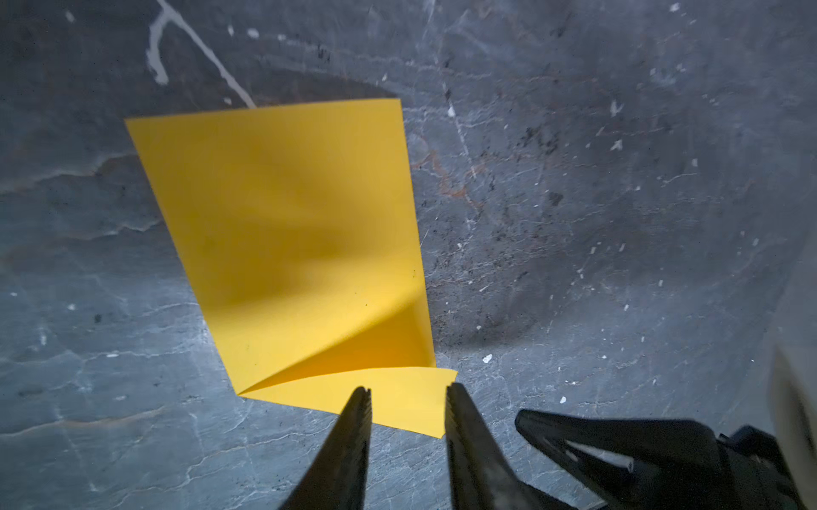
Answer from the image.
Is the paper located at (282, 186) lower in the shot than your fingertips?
no
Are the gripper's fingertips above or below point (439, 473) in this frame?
above
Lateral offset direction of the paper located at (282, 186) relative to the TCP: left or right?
left
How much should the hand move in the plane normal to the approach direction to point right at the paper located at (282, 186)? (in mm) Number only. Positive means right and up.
[-50, 54]
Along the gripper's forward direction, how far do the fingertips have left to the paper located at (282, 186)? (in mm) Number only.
54
